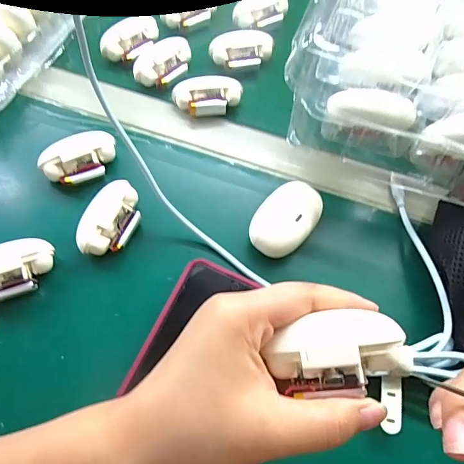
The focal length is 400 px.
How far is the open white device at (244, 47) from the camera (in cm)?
40.6
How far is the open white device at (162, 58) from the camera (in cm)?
40.0
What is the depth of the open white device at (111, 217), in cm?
32.2
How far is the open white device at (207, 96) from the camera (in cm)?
38.4
